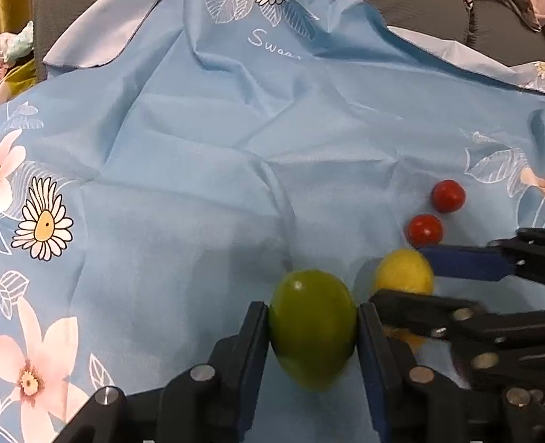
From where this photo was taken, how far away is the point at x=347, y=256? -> Approx. 0.215 m.
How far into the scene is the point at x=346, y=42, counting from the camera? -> Approx. 0.418 m.
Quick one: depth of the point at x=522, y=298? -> Approx. 0.201 m.
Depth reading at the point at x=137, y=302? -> Approx. 0.173 m.
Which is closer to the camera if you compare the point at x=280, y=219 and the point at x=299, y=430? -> The point at x=299, y=430.
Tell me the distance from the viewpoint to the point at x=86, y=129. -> Approx. 0.249 m.
